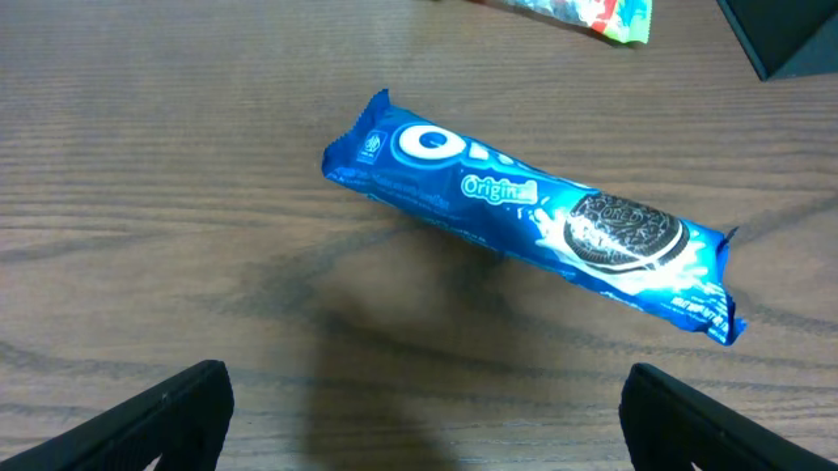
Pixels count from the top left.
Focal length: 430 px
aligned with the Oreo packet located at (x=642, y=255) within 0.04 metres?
No

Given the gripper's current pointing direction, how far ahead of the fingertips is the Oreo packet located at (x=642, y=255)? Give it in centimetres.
7.5

